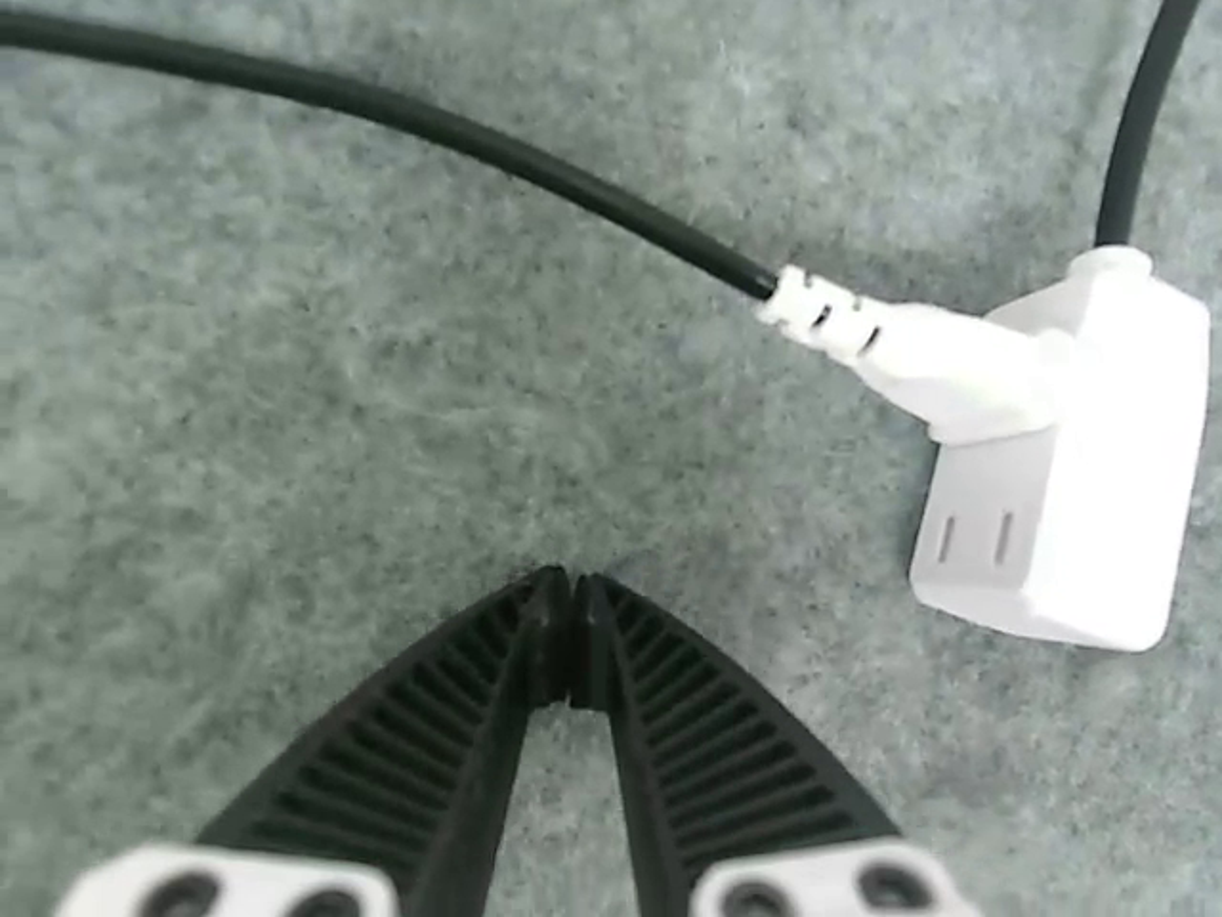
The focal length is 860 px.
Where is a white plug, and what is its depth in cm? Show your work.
Position in the image: (917, 354)
Edges: (779, 330), (1059, 407)
Span in the image = sqrt((1059 - 779)**2 + (407 - 330)**2) = 290 px
True span ~ 3.7 cm
Distance = focal length * true span / span in the image = 860 * 3.7 / 290 = 11.0 cm
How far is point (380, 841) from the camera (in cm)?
8.0
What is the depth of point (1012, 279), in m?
0.140
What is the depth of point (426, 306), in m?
0.120
